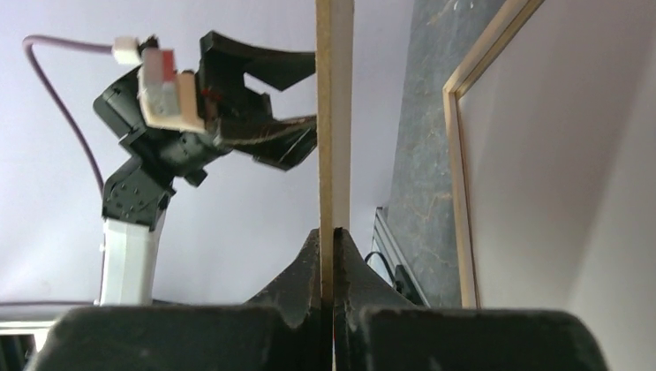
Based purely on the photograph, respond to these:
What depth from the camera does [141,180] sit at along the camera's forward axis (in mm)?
416

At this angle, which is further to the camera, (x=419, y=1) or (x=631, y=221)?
(x=419, y=1)

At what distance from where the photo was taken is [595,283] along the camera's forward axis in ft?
0.79

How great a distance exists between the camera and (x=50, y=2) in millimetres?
669

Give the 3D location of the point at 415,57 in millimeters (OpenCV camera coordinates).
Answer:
(143, -209, 626)

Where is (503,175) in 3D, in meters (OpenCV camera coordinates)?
(0.163, -0.009, 0.350)

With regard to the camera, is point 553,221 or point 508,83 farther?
point 508,83

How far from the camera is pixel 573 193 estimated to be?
0.867 feet

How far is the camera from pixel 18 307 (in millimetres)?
869

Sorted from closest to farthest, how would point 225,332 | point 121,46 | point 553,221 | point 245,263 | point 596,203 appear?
point 225,332 < point 596,203 < point 553,221 < point 121,46 < point 245,263

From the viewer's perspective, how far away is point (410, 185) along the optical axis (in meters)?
0.63

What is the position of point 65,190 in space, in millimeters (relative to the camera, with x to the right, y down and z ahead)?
(-538, 10, 785)

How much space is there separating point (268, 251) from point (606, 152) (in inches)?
28.46

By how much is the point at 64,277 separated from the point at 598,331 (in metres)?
0.98

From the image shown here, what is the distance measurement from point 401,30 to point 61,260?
0.86m

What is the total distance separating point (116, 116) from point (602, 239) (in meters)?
0.44

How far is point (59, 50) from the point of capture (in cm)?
69.9

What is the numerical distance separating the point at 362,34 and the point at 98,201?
634 millimetres

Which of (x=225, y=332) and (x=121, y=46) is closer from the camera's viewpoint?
(x=225, y=332)

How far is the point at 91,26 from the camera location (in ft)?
2.25

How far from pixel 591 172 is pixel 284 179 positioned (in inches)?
24.47

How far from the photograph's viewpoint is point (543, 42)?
0.992 ft

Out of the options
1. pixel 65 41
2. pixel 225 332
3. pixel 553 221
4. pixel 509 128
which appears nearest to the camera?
pixel 225 332
